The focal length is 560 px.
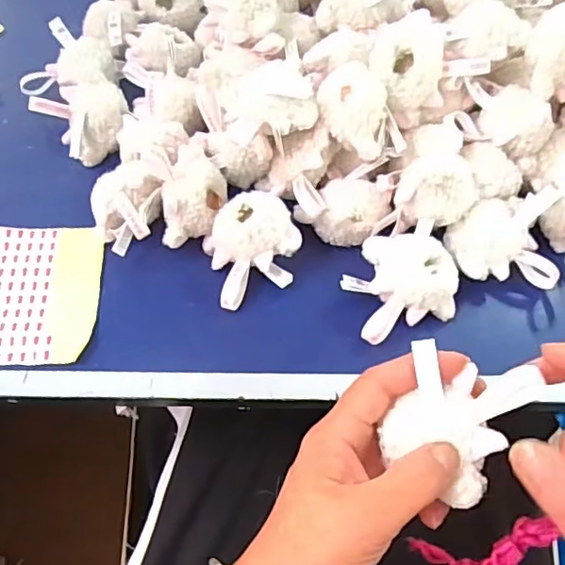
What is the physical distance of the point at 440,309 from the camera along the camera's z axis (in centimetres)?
40.8

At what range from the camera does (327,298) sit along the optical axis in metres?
0.411

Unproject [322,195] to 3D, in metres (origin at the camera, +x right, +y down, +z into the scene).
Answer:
(0.027, -0.062, 0.429)

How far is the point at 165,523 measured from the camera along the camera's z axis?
0.414 meters

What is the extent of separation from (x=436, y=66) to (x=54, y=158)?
1.020ft

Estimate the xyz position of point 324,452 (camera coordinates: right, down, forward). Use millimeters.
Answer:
(21, 85, 273)

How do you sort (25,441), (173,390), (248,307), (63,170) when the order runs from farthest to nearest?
1. (25,441)
2. (63,170)
3. (248,307)
4. (173,390)

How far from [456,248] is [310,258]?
104 millimetres

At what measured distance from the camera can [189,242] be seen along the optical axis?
43.1 centimetres

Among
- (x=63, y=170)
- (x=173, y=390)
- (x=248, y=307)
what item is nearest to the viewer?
(x=173, y=390)

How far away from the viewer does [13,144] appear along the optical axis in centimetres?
48.6

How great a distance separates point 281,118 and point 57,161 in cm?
20.3

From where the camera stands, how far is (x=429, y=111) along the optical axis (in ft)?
1.494

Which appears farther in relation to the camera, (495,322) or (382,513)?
(495,322)

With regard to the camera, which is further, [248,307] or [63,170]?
[63,170]

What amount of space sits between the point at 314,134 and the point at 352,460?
24.7cm

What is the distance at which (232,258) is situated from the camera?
417 millimetres

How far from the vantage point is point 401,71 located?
43.7cm

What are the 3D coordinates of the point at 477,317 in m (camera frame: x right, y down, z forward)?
(0.140, 0.027, 0.424)

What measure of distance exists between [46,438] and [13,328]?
50.4 centimetres

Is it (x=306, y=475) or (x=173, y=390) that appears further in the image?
(x=173, y=390)

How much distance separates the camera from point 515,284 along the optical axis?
1.422ft

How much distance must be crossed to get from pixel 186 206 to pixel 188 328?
8.9cm
